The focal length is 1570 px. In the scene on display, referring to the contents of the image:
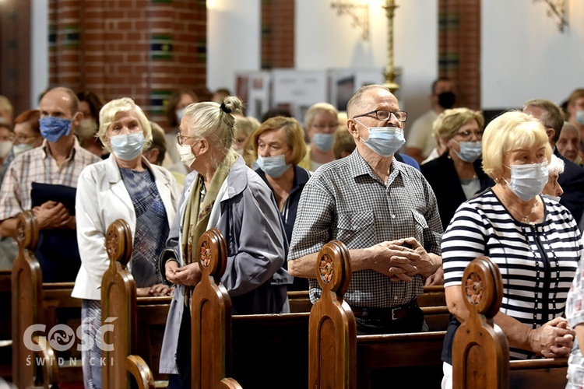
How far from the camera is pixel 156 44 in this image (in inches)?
541

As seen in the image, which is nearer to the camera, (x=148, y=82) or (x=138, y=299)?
(x=138, y=299)

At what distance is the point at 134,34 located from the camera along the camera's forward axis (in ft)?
45.3

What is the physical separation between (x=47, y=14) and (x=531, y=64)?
5724 millimetres

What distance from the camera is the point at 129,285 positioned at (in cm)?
737

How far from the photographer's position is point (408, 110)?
65.6 feet

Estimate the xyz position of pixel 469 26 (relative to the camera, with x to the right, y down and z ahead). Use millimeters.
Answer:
(2309, -2187, 20424)

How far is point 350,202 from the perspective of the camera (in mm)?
6425

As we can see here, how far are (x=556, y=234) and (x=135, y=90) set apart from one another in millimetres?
8704

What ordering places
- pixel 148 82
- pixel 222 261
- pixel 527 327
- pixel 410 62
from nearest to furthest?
pixel 527 327 < pixel 222 261 < pixel 148 82 < pixel 410 62

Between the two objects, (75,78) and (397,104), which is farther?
(75,78)

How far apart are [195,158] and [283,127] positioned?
6.63 feet

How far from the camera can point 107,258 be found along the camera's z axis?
8.19m

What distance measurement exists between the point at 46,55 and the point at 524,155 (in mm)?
12366

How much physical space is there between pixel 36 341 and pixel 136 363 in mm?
1596

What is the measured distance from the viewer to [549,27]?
18238mm

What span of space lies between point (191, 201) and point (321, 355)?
1491 mm

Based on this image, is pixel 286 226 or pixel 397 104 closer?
pixel 397 104

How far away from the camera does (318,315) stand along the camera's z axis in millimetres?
5903

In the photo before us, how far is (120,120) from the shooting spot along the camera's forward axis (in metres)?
8.62

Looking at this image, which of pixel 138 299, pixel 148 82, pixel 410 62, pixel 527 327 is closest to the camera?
pixel 527 327

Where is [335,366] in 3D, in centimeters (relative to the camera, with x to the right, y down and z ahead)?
(16, 64, 581)

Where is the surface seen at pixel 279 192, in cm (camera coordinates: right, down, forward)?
(-7, -1, 906)
